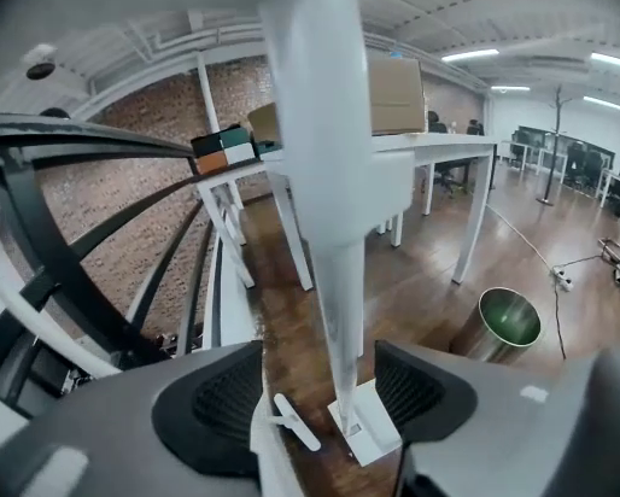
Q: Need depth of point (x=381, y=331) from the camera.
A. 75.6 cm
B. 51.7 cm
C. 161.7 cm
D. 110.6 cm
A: A.
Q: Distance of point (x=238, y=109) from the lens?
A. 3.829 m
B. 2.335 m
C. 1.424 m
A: B.
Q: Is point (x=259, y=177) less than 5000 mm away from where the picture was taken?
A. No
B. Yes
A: B.
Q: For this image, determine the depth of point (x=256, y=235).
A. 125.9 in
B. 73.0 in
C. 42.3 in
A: B.
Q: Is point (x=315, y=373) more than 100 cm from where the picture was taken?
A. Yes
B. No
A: B.
